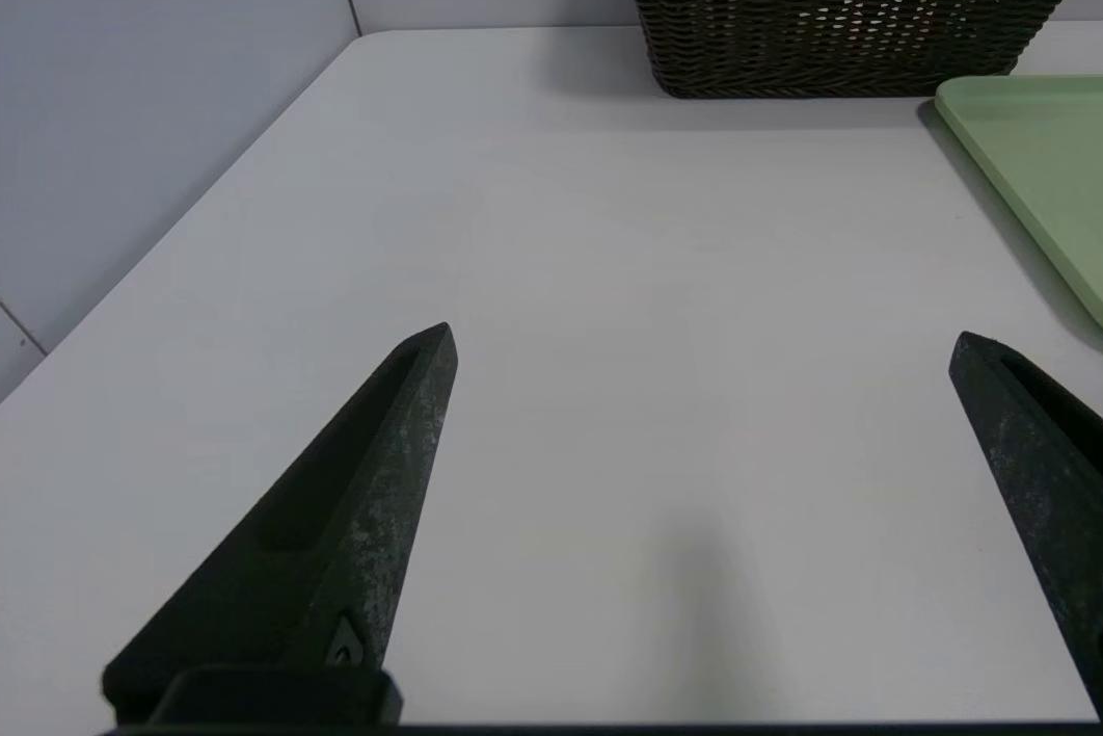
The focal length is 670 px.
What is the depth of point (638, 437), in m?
0.232
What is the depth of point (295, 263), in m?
0.316
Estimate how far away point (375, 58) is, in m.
0.522
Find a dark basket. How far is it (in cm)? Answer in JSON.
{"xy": [742, 41], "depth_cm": 41.3}
